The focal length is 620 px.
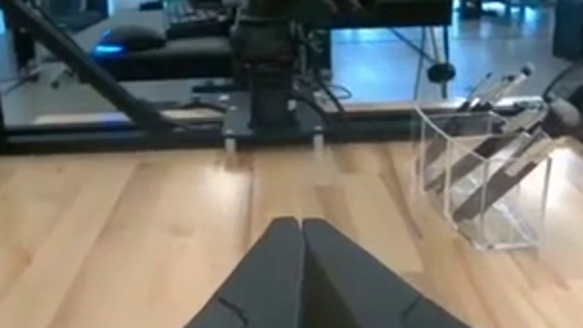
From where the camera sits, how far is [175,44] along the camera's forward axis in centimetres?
109.3

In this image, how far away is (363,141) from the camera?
0.771 metres

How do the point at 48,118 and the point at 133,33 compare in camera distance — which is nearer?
the point at 48,118

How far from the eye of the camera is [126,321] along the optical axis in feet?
1.396

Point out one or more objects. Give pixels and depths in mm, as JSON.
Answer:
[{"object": "holder", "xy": [490, 192], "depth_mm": 526}]

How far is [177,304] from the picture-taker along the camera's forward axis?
0.445 m

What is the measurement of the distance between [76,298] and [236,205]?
194 mm

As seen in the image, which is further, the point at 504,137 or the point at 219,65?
the point at 219,65

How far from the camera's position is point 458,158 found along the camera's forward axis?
1.896 feet

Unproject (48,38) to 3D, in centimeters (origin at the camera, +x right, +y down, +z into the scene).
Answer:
(-29.5, -15.2, 72.1)

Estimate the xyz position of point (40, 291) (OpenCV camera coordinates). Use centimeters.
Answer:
(-19.3, 9.7, 46.3)

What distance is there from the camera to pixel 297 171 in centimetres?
68.1

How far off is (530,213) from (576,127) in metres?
0.136

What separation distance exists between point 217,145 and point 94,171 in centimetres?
15.5

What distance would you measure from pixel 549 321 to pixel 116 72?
841 millimetres

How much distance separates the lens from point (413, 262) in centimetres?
49.8

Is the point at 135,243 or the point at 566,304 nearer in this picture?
the point at 566,304

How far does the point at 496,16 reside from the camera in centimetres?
523.6
